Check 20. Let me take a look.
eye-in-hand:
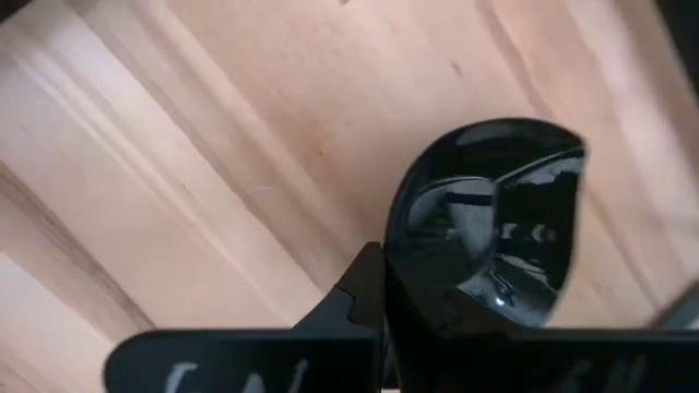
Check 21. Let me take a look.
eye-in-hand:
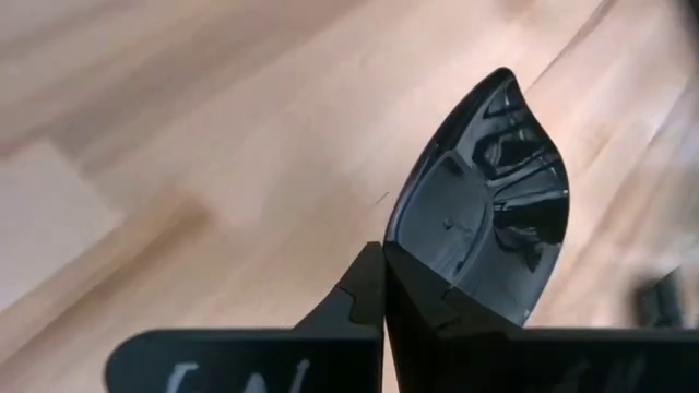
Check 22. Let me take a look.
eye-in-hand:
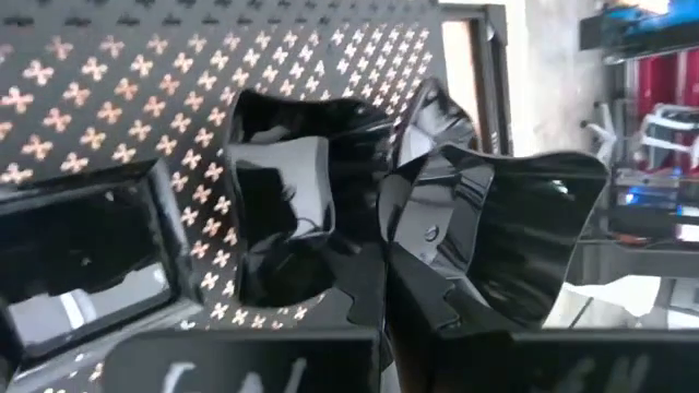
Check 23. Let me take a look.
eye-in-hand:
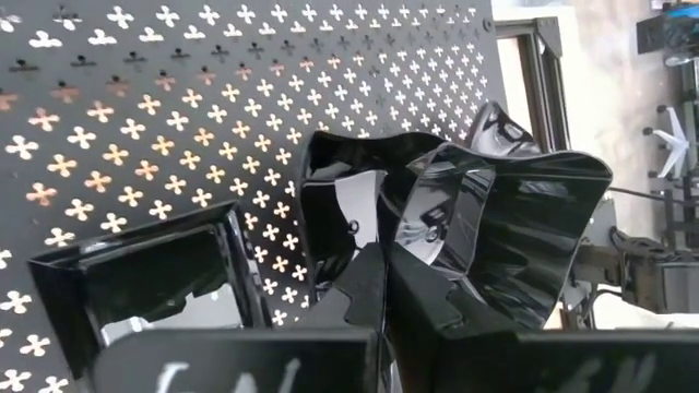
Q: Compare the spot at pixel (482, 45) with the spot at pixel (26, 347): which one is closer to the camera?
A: the spot at pixel (26, 347)
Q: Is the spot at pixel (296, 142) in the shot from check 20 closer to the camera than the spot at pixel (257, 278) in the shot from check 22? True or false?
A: true
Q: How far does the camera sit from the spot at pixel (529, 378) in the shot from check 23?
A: 3.5 centimetres
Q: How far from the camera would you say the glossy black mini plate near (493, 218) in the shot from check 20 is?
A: 12.0 centimetres
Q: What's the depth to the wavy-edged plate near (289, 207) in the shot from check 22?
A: 18.3 centimetres
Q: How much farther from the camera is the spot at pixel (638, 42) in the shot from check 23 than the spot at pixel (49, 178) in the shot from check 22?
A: 128.7 centimetres
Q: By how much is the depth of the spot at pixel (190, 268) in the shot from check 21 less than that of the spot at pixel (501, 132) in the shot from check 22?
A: 42.8 centimetres
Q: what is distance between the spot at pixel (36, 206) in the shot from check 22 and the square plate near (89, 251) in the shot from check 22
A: 2.1 centimetres
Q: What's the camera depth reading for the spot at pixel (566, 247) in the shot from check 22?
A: 13.0 centimetres
